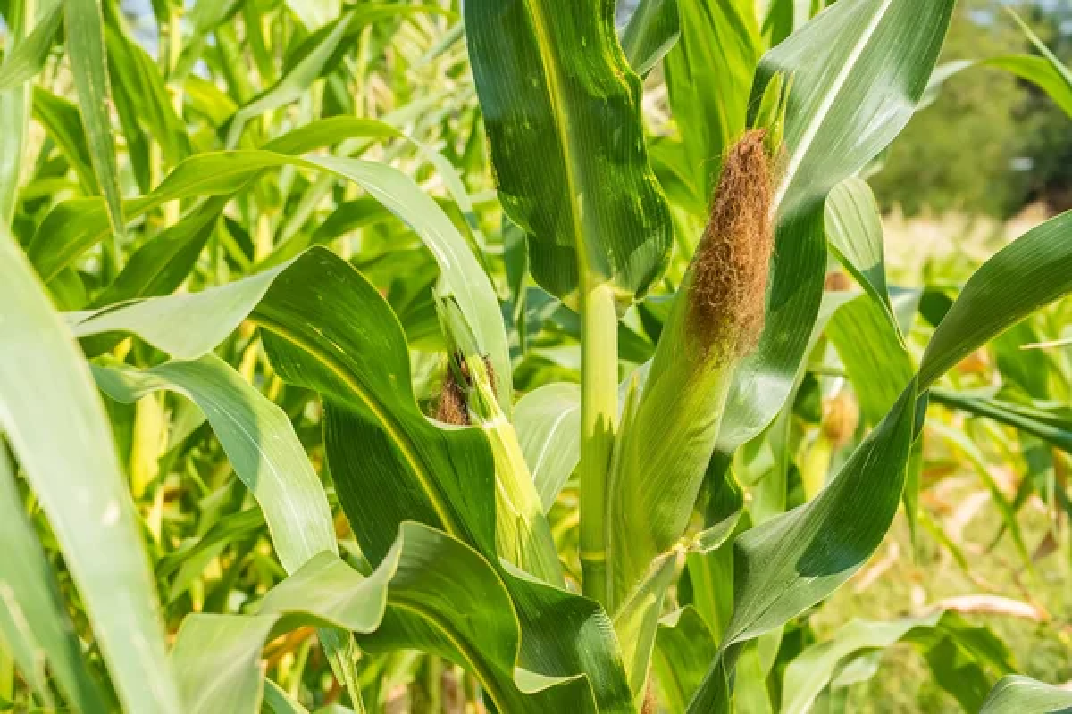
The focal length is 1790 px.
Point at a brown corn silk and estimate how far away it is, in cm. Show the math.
Position in the image: (735, 252)
Edges: (720, 357), (754, 129)
Span in the image = √((754 - 720)² + (357 - 129)²) = 231 px
Actual span ≈ 11.7 cm
Distance from the camera = focal length × actual span / span in the image = 1790 × 11.7 / 231 = 90.7 cm
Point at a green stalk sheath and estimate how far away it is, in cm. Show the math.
Position in the image: (597, 431)
Edges: (594, 598), (604, 284)
Span in the image = √((604 - 594)² + (598 - 284)²) = 314 px
Actual span ≈ 17.2 cm
Distance from the camera = focal length × actual span / span in the image = 1790 × 17.2 / 314 = 98.1 cm
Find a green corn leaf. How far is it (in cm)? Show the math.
Position in the image: (383, 436)
Edges: (233, 286), (629, 709)
Span in the image = √((629 - 233)² + (709 - 286)²) = 579 px
Actual span ≈ 30.1 cm
Distance from the camera = focal length × actual span / span in the image = 1790 × 30.1 / 579 = 93.1 cm
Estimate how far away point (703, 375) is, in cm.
92.3
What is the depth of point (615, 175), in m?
0.963
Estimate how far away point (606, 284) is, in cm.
98.0
